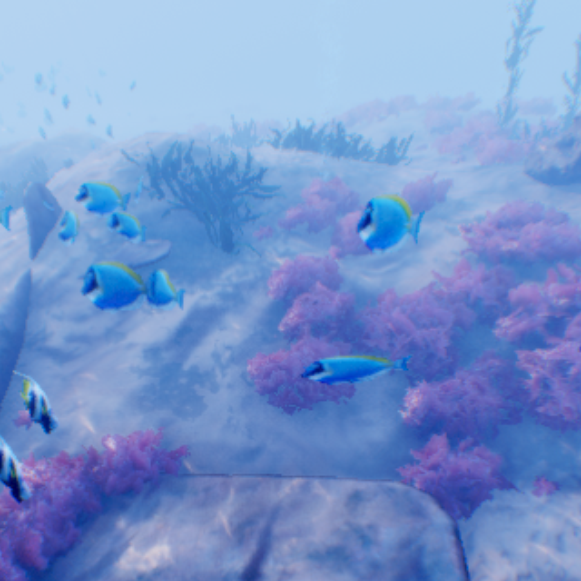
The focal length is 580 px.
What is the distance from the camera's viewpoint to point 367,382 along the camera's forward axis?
9353mm

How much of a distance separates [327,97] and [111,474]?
70.0 meters

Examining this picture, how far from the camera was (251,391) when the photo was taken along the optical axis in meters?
8.89

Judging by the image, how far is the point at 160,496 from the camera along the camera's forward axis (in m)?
6.66

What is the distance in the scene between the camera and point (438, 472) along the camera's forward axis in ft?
25.3

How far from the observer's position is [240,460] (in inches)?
311

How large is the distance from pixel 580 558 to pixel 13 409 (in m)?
7.96

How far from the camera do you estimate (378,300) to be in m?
10.6

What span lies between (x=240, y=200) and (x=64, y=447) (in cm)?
680

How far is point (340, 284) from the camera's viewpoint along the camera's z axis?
10973 millimetres

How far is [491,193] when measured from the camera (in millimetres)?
15427

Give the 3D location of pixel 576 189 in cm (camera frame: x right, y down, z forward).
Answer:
(647, -212, 1490)

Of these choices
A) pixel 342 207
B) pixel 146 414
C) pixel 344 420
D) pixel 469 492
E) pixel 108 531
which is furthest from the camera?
pixel 342 207

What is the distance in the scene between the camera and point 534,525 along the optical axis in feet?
24.3

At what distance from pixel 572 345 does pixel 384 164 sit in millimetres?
10383

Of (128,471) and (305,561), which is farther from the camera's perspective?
(128,471)

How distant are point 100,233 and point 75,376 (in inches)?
152

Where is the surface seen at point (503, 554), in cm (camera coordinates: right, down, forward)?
(263, 330, 706)

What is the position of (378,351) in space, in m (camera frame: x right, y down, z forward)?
(1.42, 1.08, 9.83)

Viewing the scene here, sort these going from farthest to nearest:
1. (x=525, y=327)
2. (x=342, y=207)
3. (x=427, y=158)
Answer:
(x=427, y=158)
(x=342, y=207)
(x=525, y=327)

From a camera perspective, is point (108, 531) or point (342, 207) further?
point (342, 207)

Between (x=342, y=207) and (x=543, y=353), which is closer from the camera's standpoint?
(x=543, y=353)

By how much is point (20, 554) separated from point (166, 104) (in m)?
71.6
